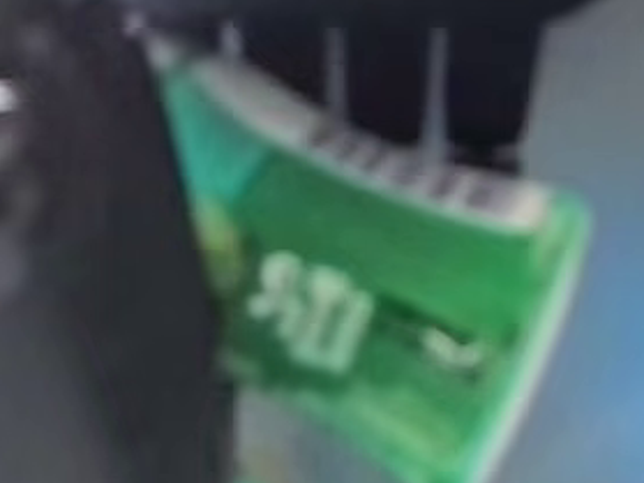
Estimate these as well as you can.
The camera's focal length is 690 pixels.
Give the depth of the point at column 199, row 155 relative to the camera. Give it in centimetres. 8.0 centimetres
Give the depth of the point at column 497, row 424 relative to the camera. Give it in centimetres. 7.6 centimetres
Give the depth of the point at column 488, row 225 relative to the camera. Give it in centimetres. 7.5 centimetres
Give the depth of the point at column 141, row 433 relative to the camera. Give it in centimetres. 6.6 centimetres
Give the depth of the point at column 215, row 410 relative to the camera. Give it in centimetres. 7.7 centimetres
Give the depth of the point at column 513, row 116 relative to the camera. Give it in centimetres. 11.9 centimetres
